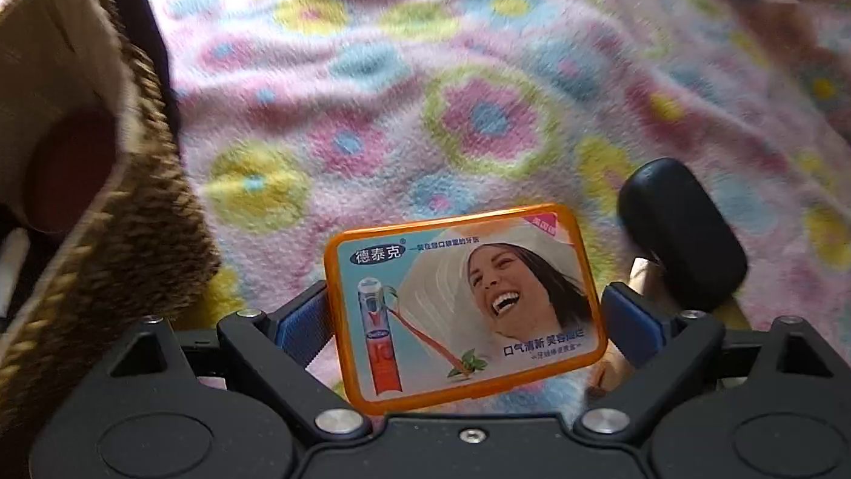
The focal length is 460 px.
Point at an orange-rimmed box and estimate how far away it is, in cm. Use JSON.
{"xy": [475, 305], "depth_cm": 13.3}
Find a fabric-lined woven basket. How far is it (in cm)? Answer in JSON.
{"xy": [142, 253], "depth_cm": 10.7}
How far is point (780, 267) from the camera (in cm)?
24.1
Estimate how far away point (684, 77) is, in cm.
31.2
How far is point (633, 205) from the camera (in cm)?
23.2
